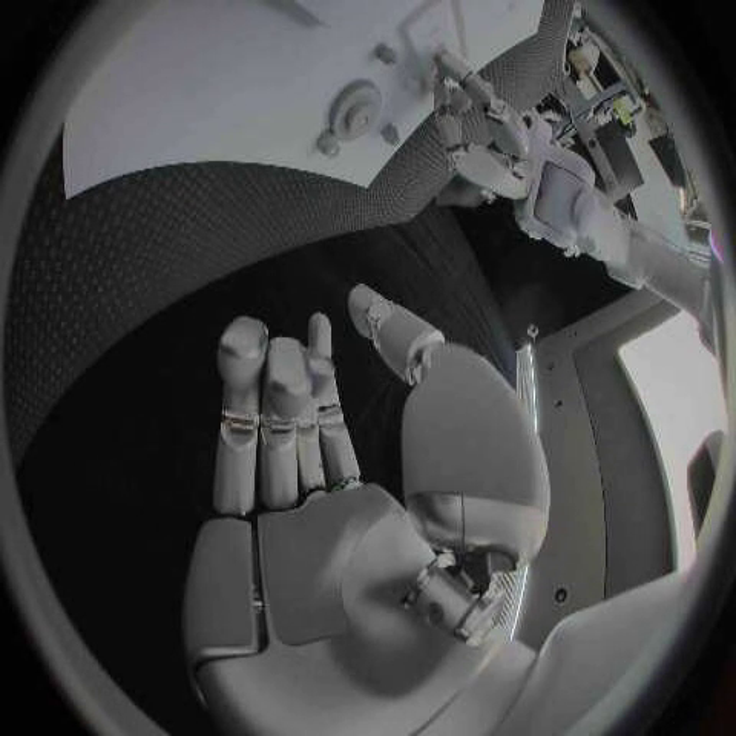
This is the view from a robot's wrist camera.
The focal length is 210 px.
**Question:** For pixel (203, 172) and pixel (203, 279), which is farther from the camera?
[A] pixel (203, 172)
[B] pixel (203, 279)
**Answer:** B

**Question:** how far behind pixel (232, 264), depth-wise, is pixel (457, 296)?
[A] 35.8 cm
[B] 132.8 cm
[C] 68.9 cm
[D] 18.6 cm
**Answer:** B

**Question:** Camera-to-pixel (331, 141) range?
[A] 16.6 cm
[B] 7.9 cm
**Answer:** A

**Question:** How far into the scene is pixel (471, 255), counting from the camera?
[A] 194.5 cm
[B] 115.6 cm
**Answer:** A

